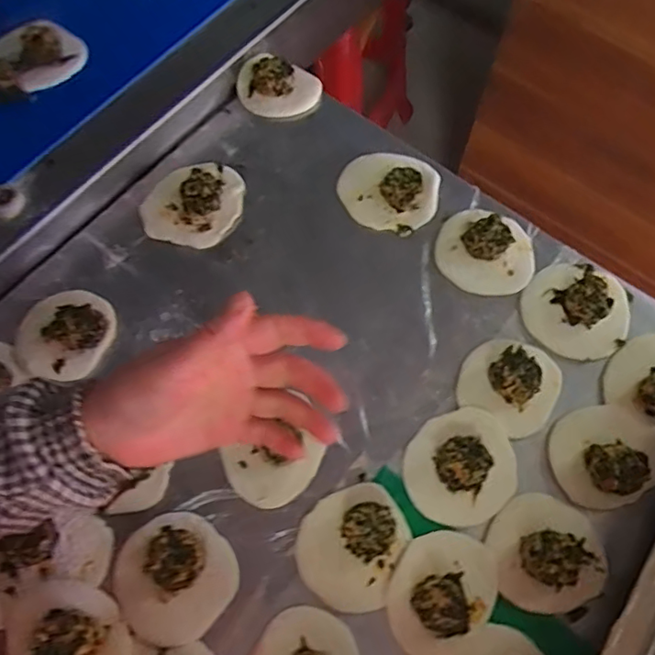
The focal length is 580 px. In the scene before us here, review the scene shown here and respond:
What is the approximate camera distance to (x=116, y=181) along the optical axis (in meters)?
0.601

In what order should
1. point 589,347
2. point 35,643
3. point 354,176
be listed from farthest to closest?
point 354,176, point 589,347, point 35,643

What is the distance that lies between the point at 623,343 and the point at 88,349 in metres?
0.488

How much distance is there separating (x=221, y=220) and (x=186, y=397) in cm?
30.6

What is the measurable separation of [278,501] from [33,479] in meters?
0.222

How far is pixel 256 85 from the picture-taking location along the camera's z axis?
0.632 m

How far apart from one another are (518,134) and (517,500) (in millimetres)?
919

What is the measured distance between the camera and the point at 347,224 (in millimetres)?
576

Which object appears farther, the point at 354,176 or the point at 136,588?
the point at 354,176

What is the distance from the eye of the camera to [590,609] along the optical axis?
451mm

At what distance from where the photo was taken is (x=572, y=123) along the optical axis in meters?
1.121

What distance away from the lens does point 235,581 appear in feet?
1.508

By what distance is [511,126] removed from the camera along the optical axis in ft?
3.857

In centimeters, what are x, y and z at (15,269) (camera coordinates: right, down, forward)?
(-29.7, -5.5, 54.7)

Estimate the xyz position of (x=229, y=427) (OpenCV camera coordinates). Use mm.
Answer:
(-59, 60, 347)

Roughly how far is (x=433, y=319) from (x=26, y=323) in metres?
0.384

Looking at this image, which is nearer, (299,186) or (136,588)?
(136,588)

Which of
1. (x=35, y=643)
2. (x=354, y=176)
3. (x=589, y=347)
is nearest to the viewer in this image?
(x=35, y=643)

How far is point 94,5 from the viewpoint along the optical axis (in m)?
0.637

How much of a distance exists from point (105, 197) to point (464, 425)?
419mm

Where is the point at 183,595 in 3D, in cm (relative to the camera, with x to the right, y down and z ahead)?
(-11.2, 20.9, 44.9)

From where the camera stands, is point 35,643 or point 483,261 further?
point 483,261

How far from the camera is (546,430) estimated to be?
1.653ft
